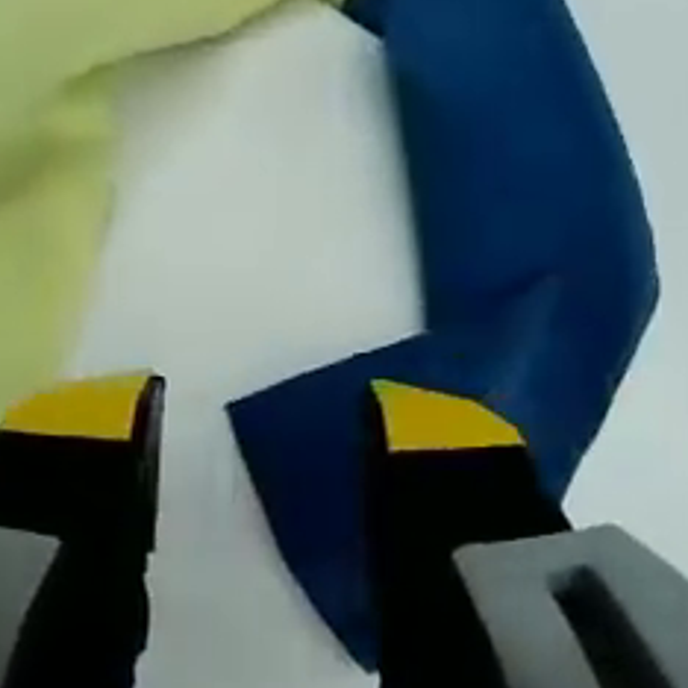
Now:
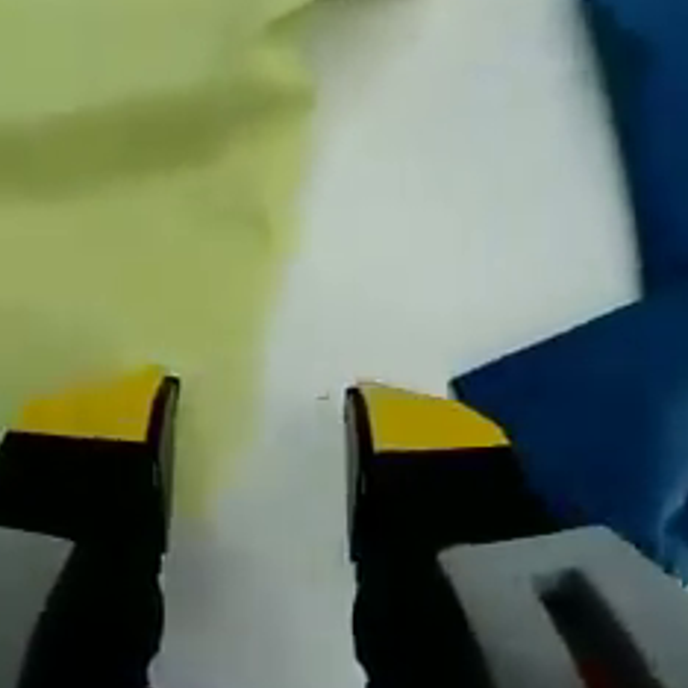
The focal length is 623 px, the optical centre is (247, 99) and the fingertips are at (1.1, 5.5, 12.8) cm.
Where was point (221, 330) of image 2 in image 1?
[31, 357]
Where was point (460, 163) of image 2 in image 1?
[247, 206]
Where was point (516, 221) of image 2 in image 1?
[299, 260]
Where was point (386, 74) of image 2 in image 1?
[184, 126]
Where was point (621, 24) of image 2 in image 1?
[423, 75]
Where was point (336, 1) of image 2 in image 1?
[151, 58]
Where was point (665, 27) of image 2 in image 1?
[471, 76]
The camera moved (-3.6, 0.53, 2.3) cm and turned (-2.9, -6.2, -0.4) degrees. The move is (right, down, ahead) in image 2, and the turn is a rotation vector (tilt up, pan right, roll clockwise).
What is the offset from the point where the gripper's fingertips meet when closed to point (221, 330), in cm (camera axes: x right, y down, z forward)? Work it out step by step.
Match in image 1: (31, 357)
Lens distortion: too large to triangulate
Estimated depth ≈ 13.9 cm
Right of the camera ≈ -0.6 cm
Down from the camera ≈ 5.4 cm
From the fingertips = (right, down, depth) - fingertips = (-0.6, 5.4, 13.9) - (1.1, 5.5, 12.8) = (-1.7, -0.1, 1.1) cm
Between the fingers? maybe
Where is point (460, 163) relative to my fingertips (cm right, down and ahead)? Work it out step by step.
Match in image 1: (247, 206)
Lens distortion: small
Without the rotation = (247, 206) rotated by (2.9, 6.2, 0.4) degrees = (314, 175)
Shift in x = 314 - 460 = -146 px
Pixels from centre = 314 - 247 = 67 px
Depth = (focal length · move right - pixels from centre · move ahead) / shift = (623 · (-3.6) - 67 · 2.3) / (-146) = (-2242.8 - 154.1) / (-146) = -2396.9 / (-146) = 16.4 cm
Right of the camera ≈ 5.9 cm
Down from the camera ≈ 1.7 cm
From the fingertips = (right, down, depth) - fingertips = (5.9, 1.7, 16.4) - (1.1, 5.5, 12.8) = (4.8, -3.8, 3.6) cm
Between the fingers? no
